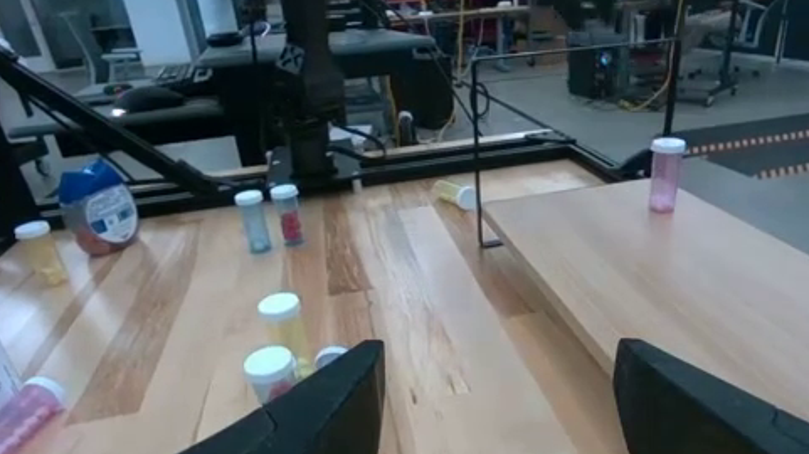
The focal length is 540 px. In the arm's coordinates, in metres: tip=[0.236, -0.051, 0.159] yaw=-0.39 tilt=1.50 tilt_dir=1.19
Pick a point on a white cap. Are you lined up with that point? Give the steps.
White cap: at (280, 308)
Going straight down, the gripper lands: below the image
Gap right in the image ≈ -0.130 m
Gap up in the image ≈ 0.216 m
Image right, in the arm's axes = (cos(yaw), sin(yaw)) = (cos(-0.39), sin(-0.39)) = (0.925, -0.380)
Image up, in the arm's axes = (-sin(yaw), cos(yaw)) = (0.380, 0.925)
Move = gap right * image right + gap up * image up = -0.130 * (0.925, -0.380) + 0.216 * (0.380, 0.925) = (-0.038, 0.249) m
Goal = tip + move = (0.236, -0.051) + (-0.038, 0.249) = (0.198, 0.198) m
Distance to move = sqrt((-0.038)^2 + 0.249^2) = 0.252 m
Lined up (within 0.02 m)? 0.252 >= 0.02, so no
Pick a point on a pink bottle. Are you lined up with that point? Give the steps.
Pink bottle: at (32, 407)
Going straight down, the gripper lands: below the image
Gap right in the image ≈ -0.299 m
Gap up in the image ≈ 0.191 m
Image right, in the arm's axes = (cos(yaw), sin(yaw)) = (cos(-0.39), sin(-0.39)) = (0.925, -0.380)
Image up, in the arm's axes = (-sin(yaw), cos(yaw)) = (0.380, 0.925)
Move = gap right * image right + gap up * image up = -0.299 * (0.925, -0.380) + 0.191 * (0.380, 0.925) = (-0.204, 0.290) m
Goal = tip + move = (0.236, -0.051) + (-0.204, 0.290) = (0.032, 0.239) m
Distance to move = sqrt((-0.204)^2 + 0.290^2) = 0.355 m
Lined up (within 0.02 m)? 0.355 >= 0.02, so no
